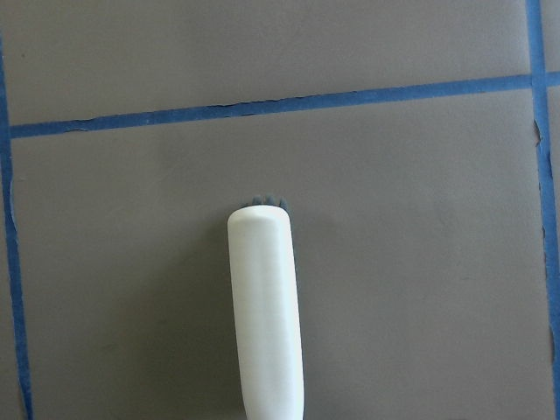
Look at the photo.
Q1. Which is the more faraway one, pixel x=544, y=152 or pixel x=268, y=368?
A1. pixel x=544, y=152

Q2. Using depth, how far is pixel x=173, y=217 from pixel x=268, y=368?
A2. 133 mm

Q3. Range to pixel x=80, y=184?
A3. 311 mm

Q4. Find the depth of pixel x=199, y=33.
A4. 304 mm

Q5. the depth at pixel x=173, y=217?
A5. 309 mm

Q6. What distance is there between pixel x=219, y=144 and pixel x=544, y=152?
A6. 239 mm

Q7. What is the depth value of pixel x=470, y=80?
A7. 295 mm

